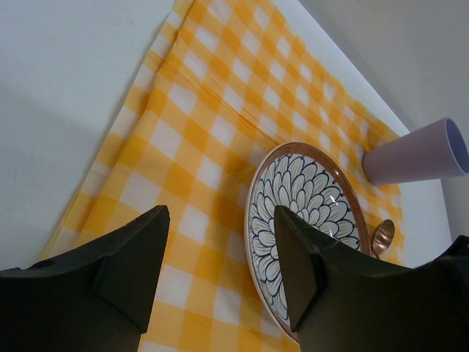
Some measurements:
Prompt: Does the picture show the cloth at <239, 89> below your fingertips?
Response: no

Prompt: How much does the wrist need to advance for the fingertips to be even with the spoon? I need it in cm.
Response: ~11.4 cm

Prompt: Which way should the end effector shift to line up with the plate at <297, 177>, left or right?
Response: right

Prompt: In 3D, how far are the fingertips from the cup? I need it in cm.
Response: ~37.3 cm

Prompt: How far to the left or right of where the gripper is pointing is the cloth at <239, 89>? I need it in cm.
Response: right by 1.1 cm

